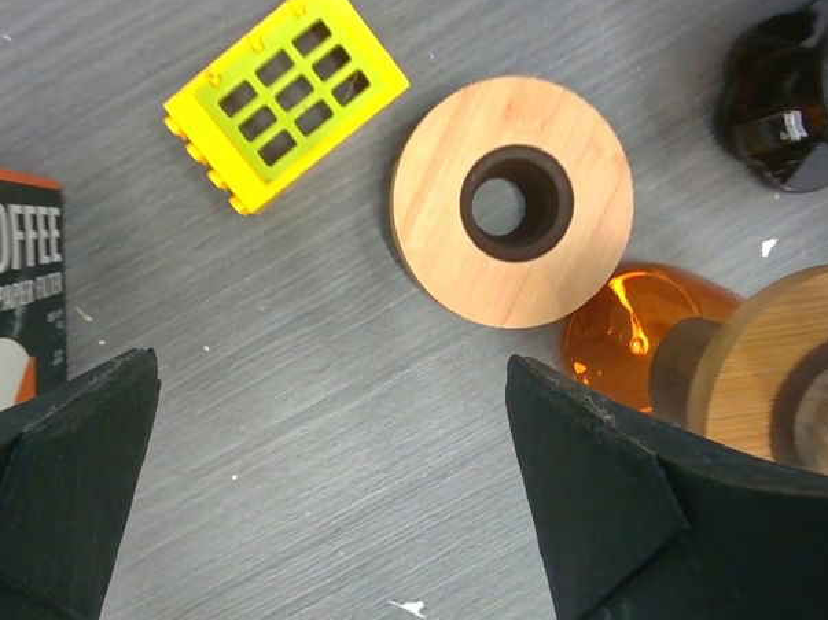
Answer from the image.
Width of the round wooden disc at pixel (516,113) please. Reply in plain English.
I'd put it at 11.9 cm.
